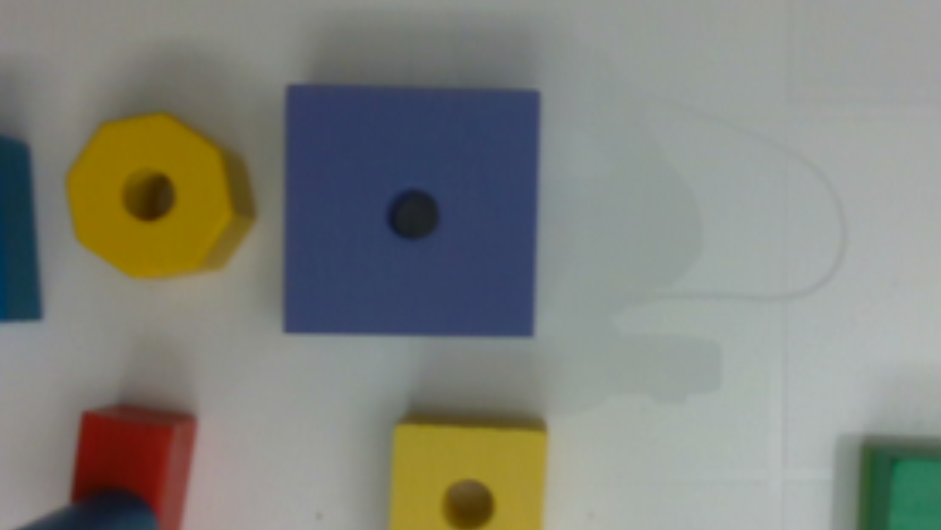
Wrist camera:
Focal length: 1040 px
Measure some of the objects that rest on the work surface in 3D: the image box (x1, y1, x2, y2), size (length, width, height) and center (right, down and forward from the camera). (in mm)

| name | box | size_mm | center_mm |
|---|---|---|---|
| blue square block | [285, 85, 540, 336] | [79, 77, 29] | [-18, -16, 348] |
| yellow octagonal block | [68, 112, 255, 279] | [52, 49, 29] | [-97, -20, 353] |

